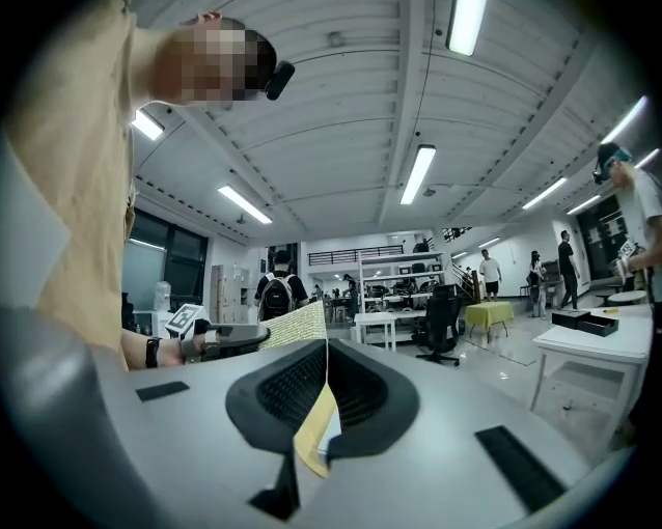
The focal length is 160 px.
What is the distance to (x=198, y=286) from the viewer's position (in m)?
3.239

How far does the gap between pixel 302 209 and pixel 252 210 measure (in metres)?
1.114

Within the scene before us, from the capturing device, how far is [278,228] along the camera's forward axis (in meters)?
4.207

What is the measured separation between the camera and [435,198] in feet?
9.387

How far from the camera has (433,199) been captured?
114.65 inches

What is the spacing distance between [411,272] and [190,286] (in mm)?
5225

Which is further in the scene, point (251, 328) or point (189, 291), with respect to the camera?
point (189, 291)

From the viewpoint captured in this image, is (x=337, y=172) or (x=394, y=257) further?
(x=394, y=257)

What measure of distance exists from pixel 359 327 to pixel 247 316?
315.9 cm

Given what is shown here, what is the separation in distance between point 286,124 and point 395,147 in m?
1.309

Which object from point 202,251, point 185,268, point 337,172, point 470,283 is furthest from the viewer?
point 470,283

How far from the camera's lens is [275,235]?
4464 millimetres

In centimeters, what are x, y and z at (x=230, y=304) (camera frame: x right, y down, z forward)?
(-237.3, 95.6, 330.2)

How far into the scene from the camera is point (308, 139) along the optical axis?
1633 mm

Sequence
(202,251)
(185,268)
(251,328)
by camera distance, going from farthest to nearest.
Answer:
(202,251), (185,268), (251,328)

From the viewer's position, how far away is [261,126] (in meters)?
1.354

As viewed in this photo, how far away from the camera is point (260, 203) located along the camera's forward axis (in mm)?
2953

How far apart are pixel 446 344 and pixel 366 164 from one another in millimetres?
2718

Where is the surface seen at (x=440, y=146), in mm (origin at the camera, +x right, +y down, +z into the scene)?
(1526, -1628, 1613)

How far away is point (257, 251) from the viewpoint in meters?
5.170

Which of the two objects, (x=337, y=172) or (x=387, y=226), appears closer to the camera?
(x=337, y=172)

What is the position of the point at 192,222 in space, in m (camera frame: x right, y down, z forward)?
(-3.140, -0.950, 2.803)

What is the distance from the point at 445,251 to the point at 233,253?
5.542 meters
